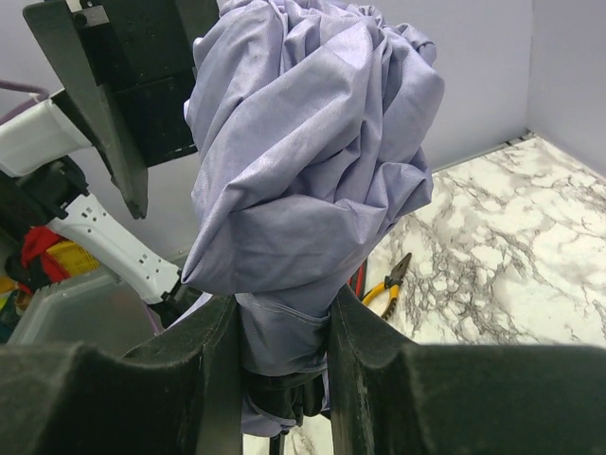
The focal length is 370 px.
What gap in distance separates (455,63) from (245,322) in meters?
0.80

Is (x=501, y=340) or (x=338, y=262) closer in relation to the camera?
(x=338, y=262)

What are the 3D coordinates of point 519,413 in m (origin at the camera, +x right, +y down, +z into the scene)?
(0.018, 0.015, 0.031)

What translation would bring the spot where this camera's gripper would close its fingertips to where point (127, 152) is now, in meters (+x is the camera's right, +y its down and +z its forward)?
(-0.088, -0.060, 0.045)

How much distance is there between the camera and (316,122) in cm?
7.3

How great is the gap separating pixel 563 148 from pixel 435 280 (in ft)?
1.37

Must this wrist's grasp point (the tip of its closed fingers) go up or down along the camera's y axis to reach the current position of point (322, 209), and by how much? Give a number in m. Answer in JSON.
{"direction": "up", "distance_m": 0.024}

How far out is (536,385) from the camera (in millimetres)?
32

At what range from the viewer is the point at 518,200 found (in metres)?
0.69

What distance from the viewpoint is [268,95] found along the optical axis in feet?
0.25

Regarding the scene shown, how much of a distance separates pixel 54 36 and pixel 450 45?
2.379 feet

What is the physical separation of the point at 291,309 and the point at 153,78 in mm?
186

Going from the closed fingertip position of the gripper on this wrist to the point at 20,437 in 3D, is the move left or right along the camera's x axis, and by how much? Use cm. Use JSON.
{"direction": "left", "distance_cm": 1.7}

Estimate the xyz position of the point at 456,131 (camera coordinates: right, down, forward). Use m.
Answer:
(0.344, -0.223, 0.841)

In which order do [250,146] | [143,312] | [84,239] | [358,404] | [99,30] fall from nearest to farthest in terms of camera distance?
[358,404] < [250,146] < [99,30] < [84,239] < [143,312]

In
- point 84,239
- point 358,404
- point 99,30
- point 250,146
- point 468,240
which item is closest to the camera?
point 358,404

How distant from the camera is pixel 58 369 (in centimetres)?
3.4

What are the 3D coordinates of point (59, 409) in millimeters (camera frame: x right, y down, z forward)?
(-23, 17, 34)

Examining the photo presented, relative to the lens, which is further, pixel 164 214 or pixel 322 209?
pixel 164 214

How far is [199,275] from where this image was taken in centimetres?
7.5

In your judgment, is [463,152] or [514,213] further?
[463,152]

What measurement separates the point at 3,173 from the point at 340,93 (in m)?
0.52

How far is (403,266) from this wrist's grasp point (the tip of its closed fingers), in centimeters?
54.5

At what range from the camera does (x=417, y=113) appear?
0.278 feet

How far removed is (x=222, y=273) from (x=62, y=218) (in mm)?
515

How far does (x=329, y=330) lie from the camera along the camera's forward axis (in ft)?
0.35

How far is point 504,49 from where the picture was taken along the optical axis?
29.20 inches
